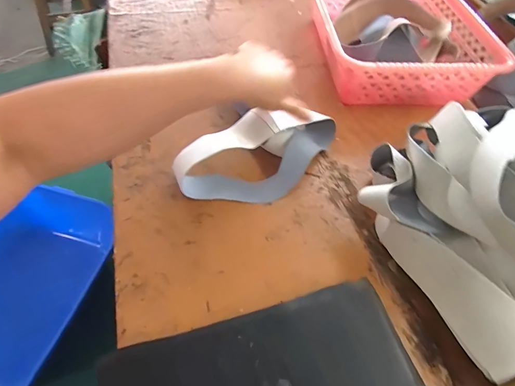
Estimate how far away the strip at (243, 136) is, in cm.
50.7
